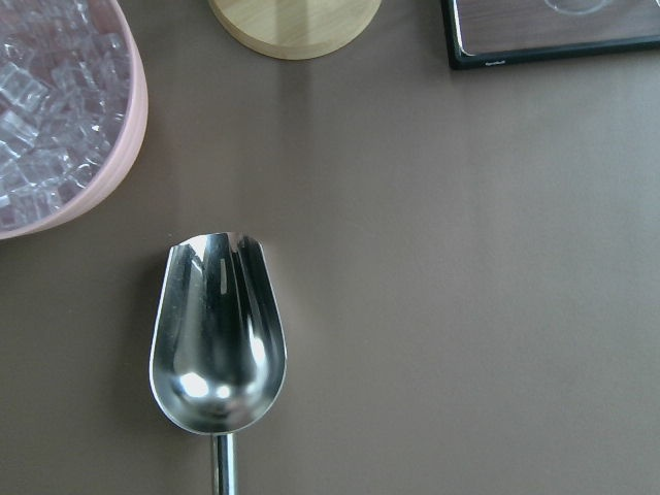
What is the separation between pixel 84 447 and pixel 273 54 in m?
0.344

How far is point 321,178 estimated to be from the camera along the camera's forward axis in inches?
15.05

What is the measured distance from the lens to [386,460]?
36.9cm

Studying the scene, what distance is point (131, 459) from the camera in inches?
14.53

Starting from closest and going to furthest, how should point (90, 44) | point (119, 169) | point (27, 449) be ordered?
point (119, 169) < point (90, 44) < point (27, 449)

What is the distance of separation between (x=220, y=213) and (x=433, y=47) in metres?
0.219

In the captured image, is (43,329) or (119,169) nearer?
(119,169)

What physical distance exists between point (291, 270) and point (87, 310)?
164mm

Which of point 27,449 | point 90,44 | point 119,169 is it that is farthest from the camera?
point 27,449

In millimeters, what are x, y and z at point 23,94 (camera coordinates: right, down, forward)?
(-219, -108, 338)

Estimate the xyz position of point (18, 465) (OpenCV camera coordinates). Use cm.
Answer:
(-24.4, 17.1, 36.9)

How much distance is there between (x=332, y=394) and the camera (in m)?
0.372

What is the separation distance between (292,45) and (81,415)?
0.333 meters

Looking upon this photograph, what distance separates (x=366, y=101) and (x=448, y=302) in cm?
17.4

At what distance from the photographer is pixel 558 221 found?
380 millimetres

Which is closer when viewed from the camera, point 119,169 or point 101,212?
point 119,169

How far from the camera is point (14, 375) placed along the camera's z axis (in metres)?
0.373

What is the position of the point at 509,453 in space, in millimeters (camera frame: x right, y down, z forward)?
(138, 161, 369)

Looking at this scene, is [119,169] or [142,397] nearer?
[119,169]

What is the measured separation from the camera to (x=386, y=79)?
0.387m

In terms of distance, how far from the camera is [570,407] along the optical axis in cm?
37.1

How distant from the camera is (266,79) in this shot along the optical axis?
38.7cm

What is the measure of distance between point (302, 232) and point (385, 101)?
12.5 centimetres
